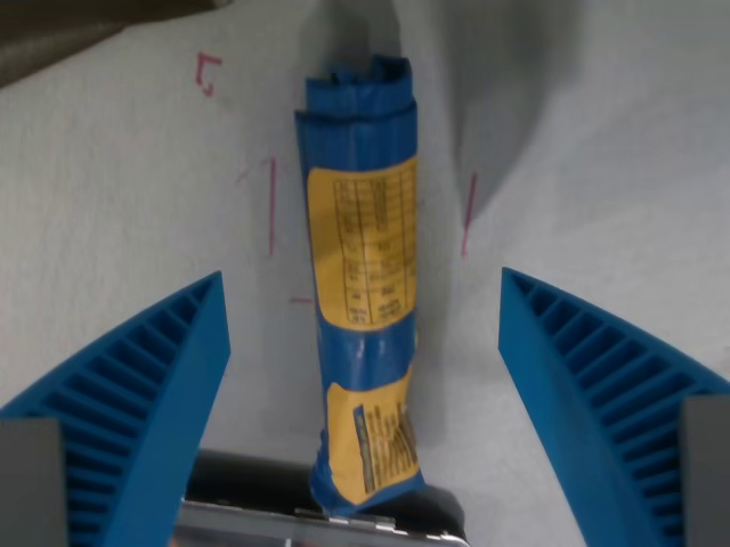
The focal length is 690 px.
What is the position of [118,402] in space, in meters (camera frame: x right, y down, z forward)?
(-0.040, 0.019, 0.110)

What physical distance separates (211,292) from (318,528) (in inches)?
6.06

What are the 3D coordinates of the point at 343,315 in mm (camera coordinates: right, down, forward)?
(-7, 10, 206)

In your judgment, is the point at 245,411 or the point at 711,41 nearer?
the point at 711,41

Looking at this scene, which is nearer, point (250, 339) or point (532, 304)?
point (532, 304)

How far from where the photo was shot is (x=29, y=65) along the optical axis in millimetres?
202

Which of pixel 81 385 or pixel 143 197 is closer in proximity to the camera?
pixel 81 385

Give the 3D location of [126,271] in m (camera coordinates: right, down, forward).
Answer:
(-0.082, -0.003, 0.235)

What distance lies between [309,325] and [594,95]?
4.75 inches

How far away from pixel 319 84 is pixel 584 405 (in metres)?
0.116

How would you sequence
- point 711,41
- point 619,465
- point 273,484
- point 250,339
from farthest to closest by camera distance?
point 273,484
point 250,339
point 711,41
point 619,465

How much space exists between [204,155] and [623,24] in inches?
5.20

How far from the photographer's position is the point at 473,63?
0.208 meters

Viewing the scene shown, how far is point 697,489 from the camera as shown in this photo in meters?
0.088

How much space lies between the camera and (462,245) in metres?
0.234

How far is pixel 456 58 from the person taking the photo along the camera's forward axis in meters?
0.207

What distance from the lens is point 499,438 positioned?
26.7 centimetres

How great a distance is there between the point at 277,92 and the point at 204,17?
29 mm

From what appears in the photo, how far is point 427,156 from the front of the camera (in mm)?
220

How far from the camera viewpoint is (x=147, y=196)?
22.4 centimetres

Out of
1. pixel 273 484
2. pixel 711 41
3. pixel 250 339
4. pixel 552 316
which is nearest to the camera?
pixel 552 316

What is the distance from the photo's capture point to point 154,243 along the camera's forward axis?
231 mm

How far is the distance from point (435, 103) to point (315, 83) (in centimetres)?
4.3
